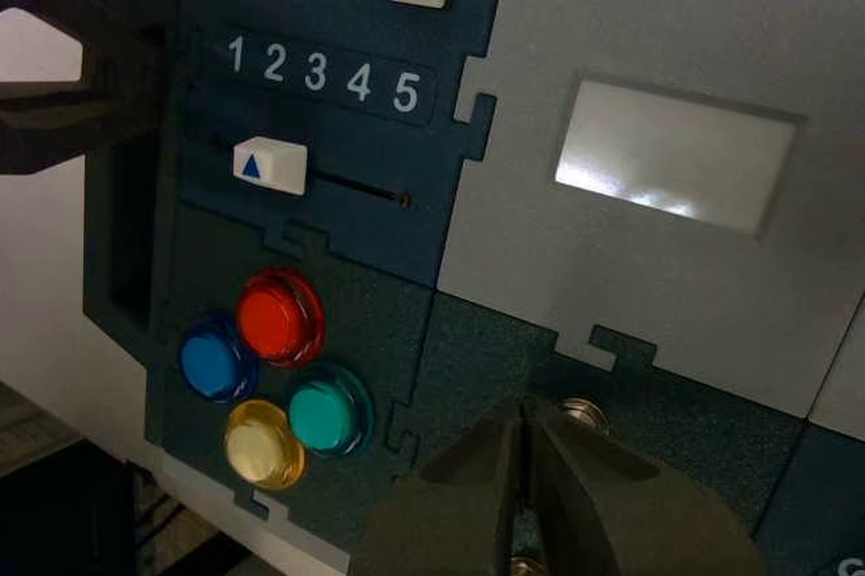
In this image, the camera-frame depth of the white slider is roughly 15.6 cm.
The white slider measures 2.0 cm across.
